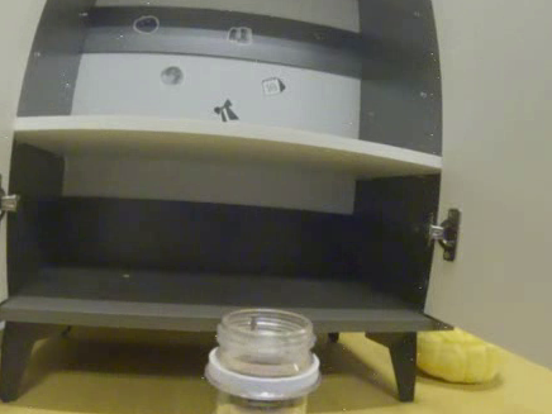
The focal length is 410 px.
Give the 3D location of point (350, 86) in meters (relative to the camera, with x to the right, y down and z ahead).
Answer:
(0.144, -0.263, 0.737)

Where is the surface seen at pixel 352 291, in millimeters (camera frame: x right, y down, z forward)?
(105, 126, 528)

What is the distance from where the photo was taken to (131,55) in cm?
63.2

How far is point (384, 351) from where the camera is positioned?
0.619 m

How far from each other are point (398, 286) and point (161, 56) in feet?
1.849

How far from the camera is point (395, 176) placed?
1.797 feet

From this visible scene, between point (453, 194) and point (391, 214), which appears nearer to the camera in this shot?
point (453, 194)

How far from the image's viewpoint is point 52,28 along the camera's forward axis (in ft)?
1.352

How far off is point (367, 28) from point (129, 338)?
29.88 inches

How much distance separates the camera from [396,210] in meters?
0.535

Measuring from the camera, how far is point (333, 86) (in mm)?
730

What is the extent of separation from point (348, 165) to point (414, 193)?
94mm

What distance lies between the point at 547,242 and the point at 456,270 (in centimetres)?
12.6

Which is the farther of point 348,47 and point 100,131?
point 348,47

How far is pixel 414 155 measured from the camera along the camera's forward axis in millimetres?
426

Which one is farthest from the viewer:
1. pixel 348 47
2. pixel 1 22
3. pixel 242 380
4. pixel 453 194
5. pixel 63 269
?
pixel 348 47

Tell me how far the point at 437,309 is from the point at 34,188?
1.602 feet

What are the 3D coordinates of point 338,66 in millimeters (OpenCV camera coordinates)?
(125, -308, 731)

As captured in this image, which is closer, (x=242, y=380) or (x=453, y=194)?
(x=242, y=380)

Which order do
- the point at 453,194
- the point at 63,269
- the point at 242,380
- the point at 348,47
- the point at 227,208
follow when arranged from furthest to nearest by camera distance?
the point at 348,47
the point at 227,208
the point at 63,269
the point at 453,194
the point at 242,380

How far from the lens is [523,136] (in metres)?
0.326

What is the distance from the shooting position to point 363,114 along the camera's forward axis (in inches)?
28.16

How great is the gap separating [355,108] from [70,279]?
1.934ft
